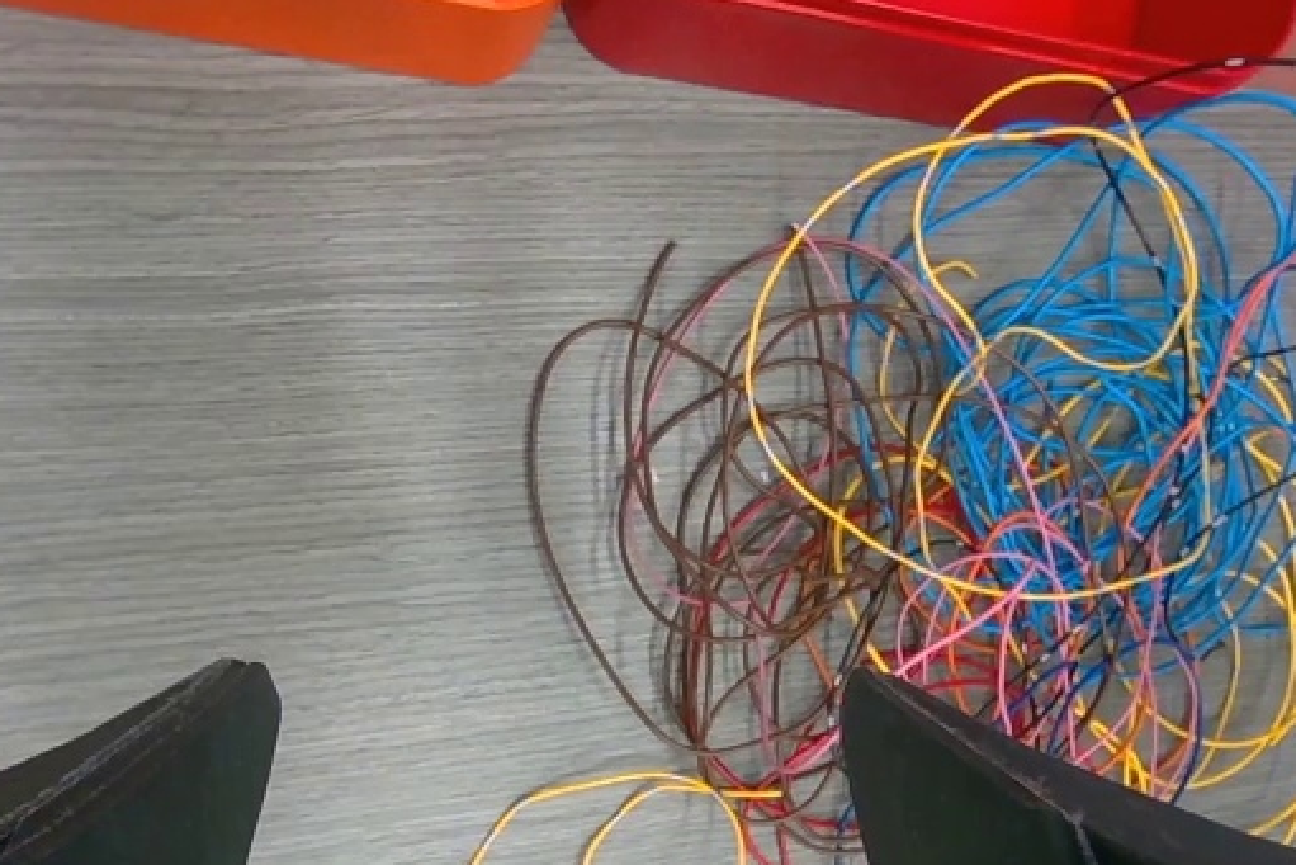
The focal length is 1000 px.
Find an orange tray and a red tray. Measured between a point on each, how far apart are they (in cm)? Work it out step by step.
Orange tray: at (353, 11), depth ~ 22.0 cm
Red tray: at (906, 36), depth ~ 23.7 cm
Offset in the image plane ~ 12.9 cm
Depth offset = 23.7 - 22.0 = 1.7 cm
Distance = sqrt(offset in the image plane**2 + depth offset**2) = sqrt(12.9**2 + 1.7**2) = 13.0 cm
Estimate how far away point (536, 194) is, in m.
0.270
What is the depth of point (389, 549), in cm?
27.4
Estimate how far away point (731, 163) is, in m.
0.283
